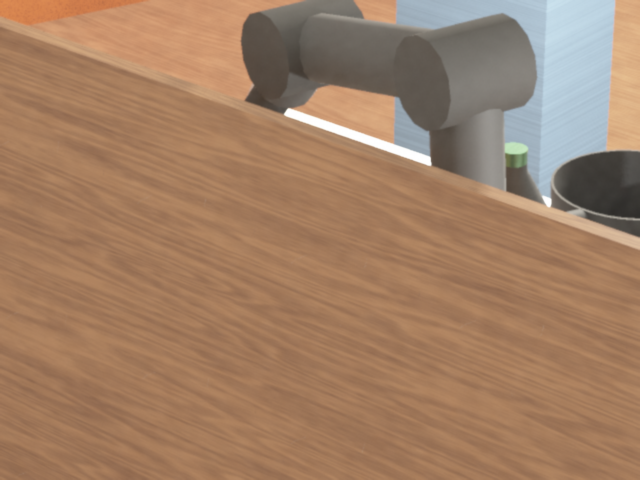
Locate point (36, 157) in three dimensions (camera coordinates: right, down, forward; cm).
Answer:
(-30.8, -8.9, 284.1)

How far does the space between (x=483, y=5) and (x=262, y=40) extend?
1.39 m

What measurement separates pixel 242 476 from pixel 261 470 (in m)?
0.03

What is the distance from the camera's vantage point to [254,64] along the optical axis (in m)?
2.79

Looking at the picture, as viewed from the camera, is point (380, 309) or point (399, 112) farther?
point (399, 112)

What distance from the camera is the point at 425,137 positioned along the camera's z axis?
4279mm

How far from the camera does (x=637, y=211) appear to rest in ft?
10.91

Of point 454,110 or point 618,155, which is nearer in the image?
point 454,110

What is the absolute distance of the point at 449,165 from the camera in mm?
2548

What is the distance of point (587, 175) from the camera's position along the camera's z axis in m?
3.29

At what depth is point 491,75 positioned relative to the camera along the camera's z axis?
8.214 ft

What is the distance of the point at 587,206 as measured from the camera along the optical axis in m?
3.31

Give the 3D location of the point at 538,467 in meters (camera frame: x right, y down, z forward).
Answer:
(0.210, 0.218, 2.514)

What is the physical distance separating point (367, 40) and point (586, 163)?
721 mm

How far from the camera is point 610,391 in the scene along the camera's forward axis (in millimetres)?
2420

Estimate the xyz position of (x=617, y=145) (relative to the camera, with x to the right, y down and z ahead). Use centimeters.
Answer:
(62.1, -19.7, 546.5)

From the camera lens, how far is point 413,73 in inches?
99.46

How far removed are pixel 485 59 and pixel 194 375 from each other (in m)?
0.52

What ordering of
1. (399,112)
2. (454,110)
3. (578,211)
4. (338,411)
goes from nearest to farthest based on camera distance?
(454,110) → (338,411) → (578,211) → (399,112)

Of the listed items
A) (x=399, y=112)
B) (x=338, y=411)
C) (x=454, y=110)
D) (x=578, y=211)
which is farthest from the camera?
(x=399, y=112)

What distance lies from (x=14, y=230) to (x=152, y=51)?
3.03m

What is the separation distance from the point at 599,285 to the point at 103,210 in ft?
2.11
